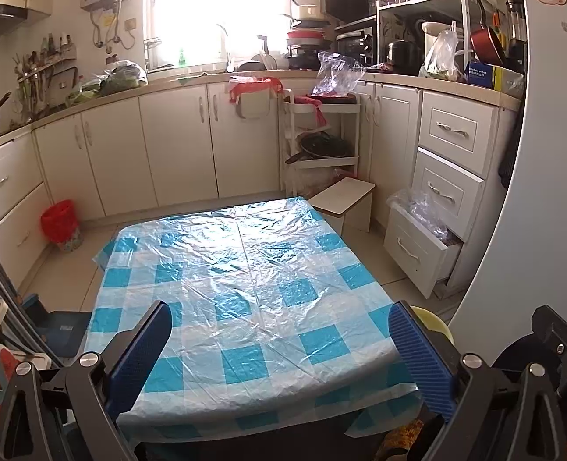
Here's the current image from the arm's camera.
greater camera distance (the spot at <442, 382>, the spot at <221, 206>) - The spot at <221, 206>
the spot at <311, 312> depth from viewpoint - 39.0 cm
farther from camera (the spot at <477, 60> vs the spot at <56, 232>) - The spot at <56, 232>
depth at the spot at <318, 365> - 30.8 cm
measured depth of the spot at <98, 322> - 34.8 cm
